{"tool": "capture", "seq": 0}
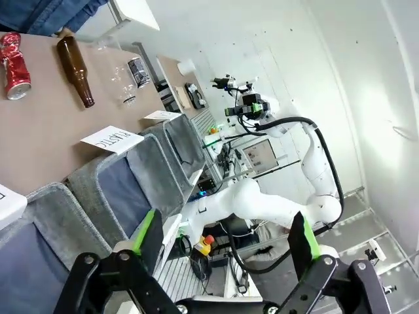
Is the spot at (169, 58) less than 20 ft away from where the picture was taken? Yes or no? Yes
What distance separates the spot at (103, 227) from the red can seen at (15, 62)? About 1.1 ft, straight-line.
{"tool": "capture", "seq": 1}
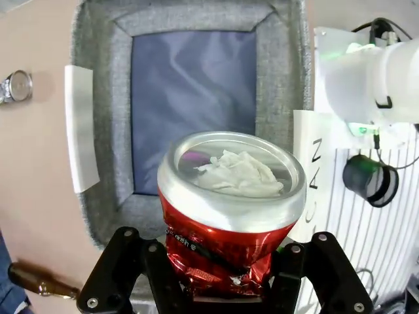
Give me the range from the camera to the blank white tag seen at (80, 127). 0.7 ft.
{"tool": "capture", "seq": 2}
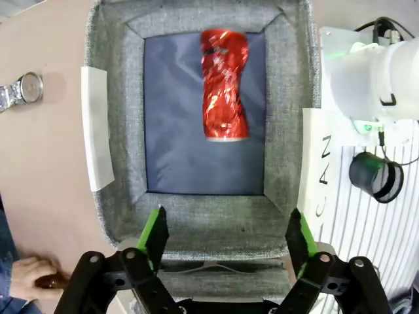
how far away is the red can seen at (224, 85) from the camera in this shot Somewhere near 0.8 ft.
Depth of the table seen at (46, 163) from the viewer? 1.1 ft from the camera.
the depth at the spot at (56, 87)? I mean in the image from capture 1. Its depth is about 1.0 ft.
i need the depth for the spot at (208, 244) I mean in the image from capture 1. Its depth is about 0.3 ft.
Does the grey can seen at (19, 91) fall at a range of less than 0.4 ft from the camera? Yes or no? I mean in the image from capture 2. No
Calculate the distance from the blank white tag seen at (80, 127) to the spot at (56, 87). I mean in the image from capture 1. That's roughly 0.5 ft.
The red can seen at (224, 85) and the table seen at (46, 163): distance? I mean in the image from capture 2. The distance is about 1.0 ft.
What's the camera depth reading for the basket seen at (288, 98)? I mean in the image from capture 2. Somewhere near 0.9 ft.
